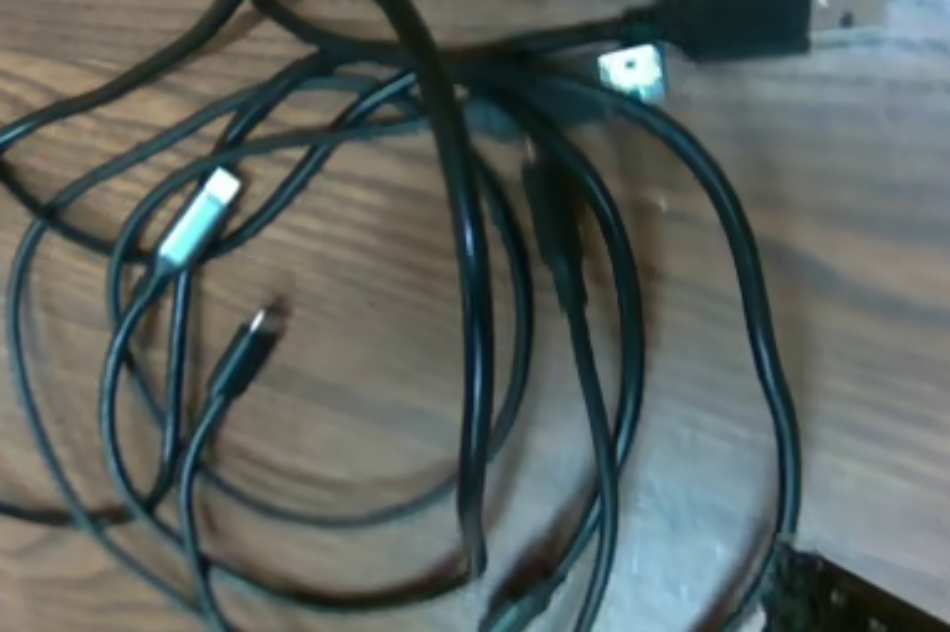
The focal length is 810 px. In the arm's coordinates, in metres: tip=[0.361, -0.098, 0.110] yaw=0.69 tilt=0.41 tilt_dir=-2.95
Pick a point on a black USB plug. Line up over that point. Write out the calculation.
Black USB plug: at (740, 11)
Spot straight below the gripper: (544, 331)
Error right in the image ≈ 0.036 m
Error up in the image ≈ 0.074 m
Image right, in the arm's axes = (cos(yaw), sin(yaw)) = (cos(0.69), sin(0.69)) = (0.771, 0.637)
Image up, in the arm's axes = (-sin(yaw), cos(yaw)) = (-0.637, 0.771)
Move = error right * image right + error up * image up = 0.036 * (0.771, 0.637) + 0.074 * (-0.637, 0.771) = (-0.019, 0.080) m
New position = tip + move = (0.361, -0.098) + (-0.019, 0.080) = (0.342, -0.018) m
Length of the move = sqrt((-0.019)^2 + 0.080^2) = 0.082 m
Lined up before moving (within 0.02 m)? 0.082 >= 0.02, so no
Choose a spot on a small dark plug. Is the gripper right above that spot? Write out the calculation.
Small dark plug: at (249, 343)
Spot straight below the gripper: (544, 331)
Error right in the image ≈ -0.083 m
Error up in the image ≈ -0.014 m
Image right, in the arm's axes = (cos(yaw), sin(yaw)) = (cos(0.69), sin(0.69)) = (0.771, 0.637)
Image up, in the arm's axes = (-sin(yaw), cos(yaw)) = (-0.637, 0.771)
Move = error right * image right + error up * image up = -0.083 * (0.771, 0.637) + (-0.014) * (-0.637, 0.771) = (-0.055, -0.064) m
New position = tip + move = (0.361, -0.098) + (-0.055, -0.064) = (0.306, -0.162) m
Length of the move = sqrt((-0.055)^2 + (-0.064)^2) = 0.084 m
Lined up (within 0.02 m)? 0.084 >= 0.02, so no
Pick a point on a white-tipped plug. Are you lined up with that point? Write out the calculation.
White-tipped plug: at (194, 226)
Spot straight below the gripper: (544, 331)
Error right in the image ≈ -0.095 m
Error up in the image ≈ 0.020 m
Image right, in the arm's axes = (cos(yaw), sin(yaw)) = (cos(0.69), sin(0.69)) = (0.771, 0.637)
Image up, in the arm's axes = (-sin(yaw), cos(yaw)) = (-0.637, 0.771)
Move = error right * image right + error up * image up = -0.095 * (0.771, 0.637) + 0.020 * (-0.637, 0.771) = (-0.086, -0.045) m
New position = tip + move = (0.361, -0.098) + (-0.086, -0.045) = (0.275, -0.143) m
Length of the move = sqrt((-0.086)^2 + (-0.045)^2) = 0.097 m
Lined up (within 0.02 m)? 0.097 >= 0.02, so no
